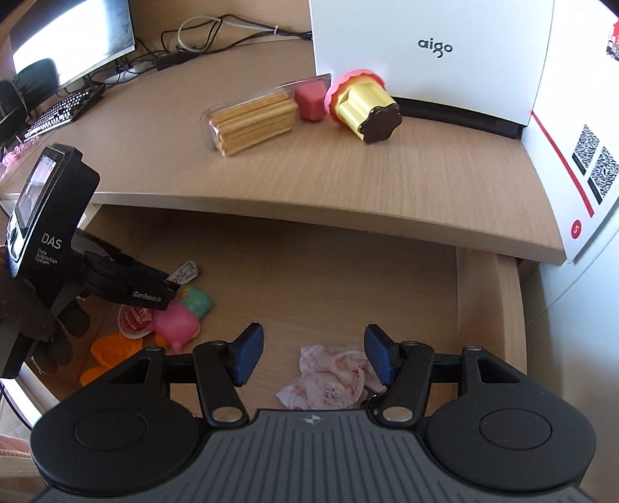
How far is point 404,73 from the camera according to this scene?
223 mm

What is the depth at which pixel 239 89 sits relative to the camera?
0.364 m

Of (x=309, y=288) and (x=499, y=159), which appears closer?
(x=499, y=159)

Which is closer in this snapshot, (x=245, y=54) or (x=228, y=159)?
(x=228, y=159)

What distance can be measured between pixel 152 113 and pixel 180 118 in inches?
3.99

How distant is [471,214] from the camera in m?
0.181

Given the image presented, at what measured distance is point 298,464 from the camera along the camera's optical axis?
0.043 metres

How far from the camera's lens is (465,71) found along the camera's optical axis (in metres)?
0.195

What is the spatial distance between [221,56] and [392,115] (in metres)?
0.573

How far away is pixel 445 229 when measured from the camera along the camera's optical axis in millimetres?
178

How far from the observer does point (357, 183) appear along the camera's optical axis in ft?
0.673

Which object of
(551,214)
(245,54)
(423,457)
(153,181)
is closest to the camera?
(423,457)

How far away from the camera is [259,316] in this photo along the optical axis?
0.293 meters

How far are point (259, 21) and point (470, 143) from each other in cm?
64.8

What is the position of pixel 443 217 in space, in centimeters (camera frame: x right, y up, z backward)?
(8.7, 3.3, -18.0)

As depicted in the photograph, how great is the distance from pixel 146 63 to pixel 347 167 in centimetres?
85.9

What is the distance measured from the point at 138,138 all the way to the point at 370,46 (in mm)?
318

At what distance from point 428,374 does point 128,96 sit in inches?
29.47

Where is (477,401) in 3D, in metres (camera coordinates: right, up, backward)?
(0.039, -0.033, -0.056)

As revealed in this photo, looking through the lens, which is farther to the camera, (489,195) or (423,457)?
(489,195)

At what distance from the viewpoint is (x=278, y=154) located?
0.777ft

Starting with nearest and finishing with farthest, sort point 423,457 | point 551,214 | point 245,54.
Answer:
point 423,457 < point 551,214 < point 245,54

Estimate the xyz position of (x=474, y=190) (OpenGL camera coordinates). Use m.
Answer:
(0.124, 0.058, -0.194)
